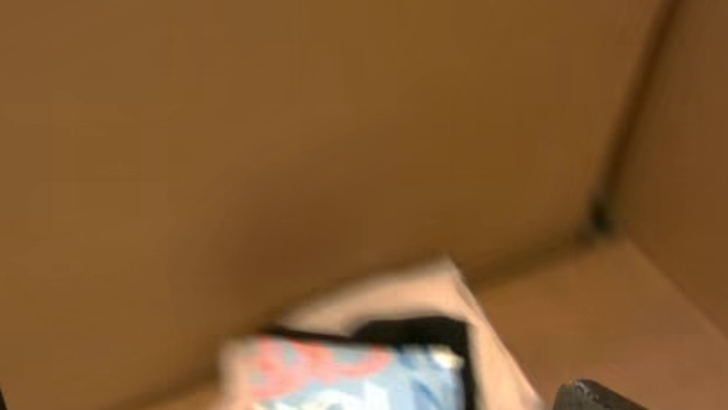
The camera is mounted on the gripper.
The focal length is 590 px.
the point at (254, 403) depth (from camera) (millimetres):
539
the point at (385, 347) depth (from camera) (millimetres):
507
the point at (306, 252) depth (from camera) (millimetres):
574
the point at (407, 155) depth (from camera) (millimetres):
535
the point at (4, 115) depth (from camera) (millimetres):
333
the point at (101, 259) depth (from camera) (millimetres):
457
